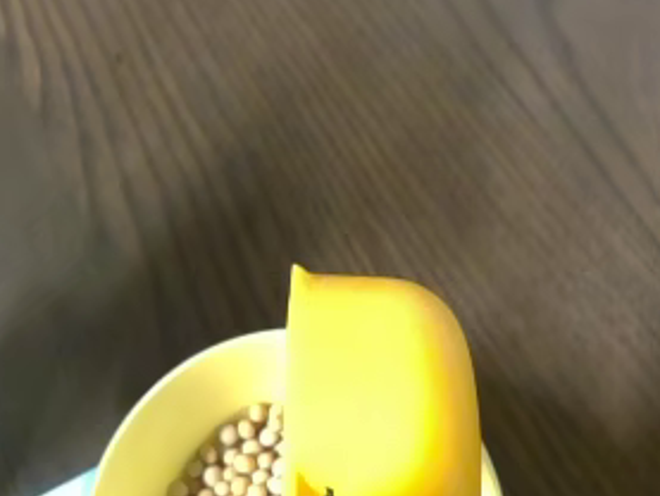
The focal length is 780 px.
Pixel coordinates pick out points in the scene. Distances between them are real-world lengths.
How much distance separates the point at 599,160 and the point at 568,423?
11.2 cm

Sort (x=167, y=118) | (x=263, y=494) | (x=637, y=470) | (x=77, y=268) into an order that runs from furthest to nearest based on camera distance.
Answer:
(x=167, y=118), (x=77, y=268), (x=637, y=470), (x=263, y=494)

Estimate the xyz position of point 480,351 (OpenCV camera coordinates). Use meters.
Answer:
(0.058, 0.041, 0.306)

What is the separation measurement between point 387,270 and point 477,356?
2.06 inches

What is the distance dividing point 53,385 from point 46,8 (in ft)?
0.749

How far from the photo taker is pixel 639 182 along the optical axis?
1.070 feet

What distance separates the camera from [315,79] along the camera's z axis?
0.381m

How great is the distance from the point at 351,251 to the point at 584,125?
0.368 feet

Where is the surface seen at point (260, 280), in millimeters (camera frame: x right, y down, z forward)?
(-31, 14, 337)

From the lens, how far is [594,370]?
29.5 centimetres

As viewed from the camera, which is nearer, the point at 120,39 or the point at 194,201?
the point at 194,201

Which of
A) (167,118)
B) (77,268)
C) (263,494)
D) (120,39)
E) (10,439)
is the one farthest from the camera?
(120,39)

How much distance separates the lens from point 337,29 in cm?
39.2

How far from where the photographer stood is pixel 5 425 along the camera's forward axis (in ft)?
1.076

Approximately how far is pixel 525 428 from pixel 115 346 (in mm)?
175

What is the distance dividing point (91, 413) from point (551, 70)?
9.91 inches

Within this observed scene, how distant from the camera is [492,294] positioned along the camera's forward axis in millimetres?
316

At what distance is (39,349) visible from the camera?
1.122 feet

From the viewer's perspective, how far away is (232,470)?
248mm

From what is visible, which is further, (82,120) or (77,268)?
(82,120)

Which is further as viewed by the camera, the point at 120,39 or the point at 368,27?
the point at 120,39

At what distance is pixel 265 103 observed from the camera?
38.0 centimetres

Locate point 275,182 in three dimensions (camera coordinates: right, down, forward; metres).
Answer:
(-0.026, -0.029, 0.359)
